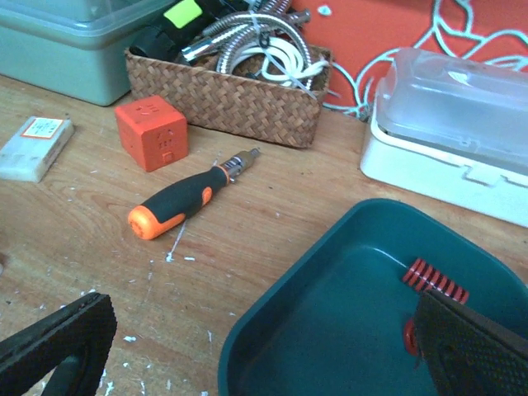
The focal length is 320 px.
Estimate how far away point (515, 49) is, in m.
0.440
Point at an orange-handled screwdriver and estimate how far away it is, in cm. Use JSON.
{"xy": [180, 200], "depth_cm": 31.3}
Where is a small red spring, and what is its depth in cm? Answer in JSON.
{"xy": [422, 276], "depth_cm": 29.7}
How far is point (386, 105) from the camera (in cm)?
38.3
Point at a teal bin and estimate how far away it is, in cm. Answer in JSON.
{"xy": [323, 332], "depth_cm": 27.3}
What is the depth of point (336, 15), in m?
0.486
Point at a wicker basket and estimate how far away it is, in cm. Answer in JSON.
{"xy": [233, 103], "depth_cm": 40.8}
